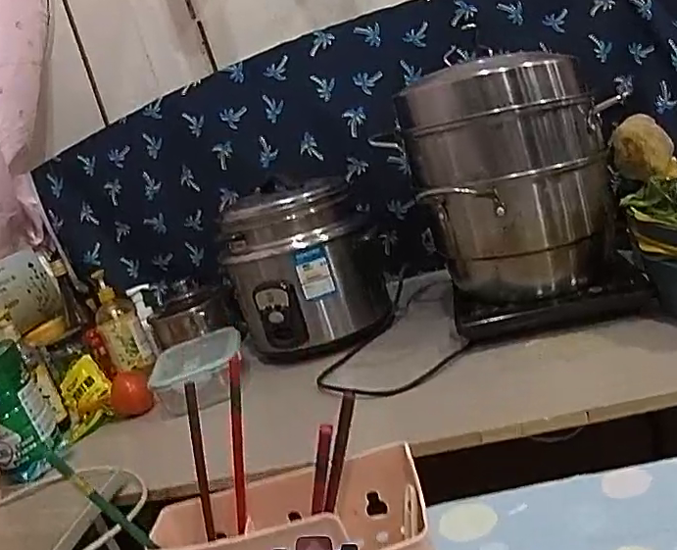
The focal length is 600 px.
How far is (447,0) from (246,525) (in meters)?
0.98

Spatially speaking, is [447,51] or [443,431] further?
[447,51]

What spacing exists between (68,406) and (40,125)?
71.0 centimetres

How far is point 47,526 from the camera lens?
0.61 meters

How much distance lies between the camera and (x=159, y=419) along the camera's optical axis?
0.92 m

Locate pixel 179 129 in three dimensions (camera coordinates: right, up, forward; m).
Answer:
(-0.314, 0.305, 1.187)

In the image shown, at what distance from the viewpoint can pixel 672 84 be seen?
938 mm

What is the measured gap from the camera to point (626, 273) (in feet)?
2.63

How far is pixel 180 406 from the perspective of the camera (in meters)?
0.89

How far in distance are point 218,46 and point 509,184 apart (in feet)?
2.57

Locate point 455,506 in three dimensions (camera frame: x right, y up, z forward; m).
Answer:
(0.113, -0.215, 0.538)

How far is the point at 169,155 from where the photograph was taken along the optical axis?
3.973 feet

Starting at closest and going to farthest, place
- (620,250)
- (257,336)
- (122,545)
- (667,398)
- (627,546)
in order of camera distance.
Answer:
(627,546) → (667,398) → (122,545) → (620,250) → (257,336)

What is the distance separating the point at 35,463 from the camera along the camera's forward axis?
2.708 ft

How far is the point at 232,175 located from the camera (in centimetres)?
120.6

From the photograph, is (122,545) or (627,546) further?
(122,545)

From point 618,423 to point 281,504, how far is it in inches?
19.27

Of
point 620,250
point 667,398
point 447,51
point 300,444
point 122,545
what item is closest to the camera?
point 667,398

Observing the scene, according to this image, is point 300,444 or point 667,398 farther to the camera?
point 300,444

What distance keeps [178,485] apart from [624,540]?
1.665 feet

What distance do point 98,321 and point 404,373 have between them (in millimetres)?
636

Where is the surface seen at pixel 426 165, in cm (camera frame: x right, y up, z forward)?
(11.9, 15.3, 81.9)

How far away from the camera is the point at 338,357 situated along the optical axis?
0.94 metres
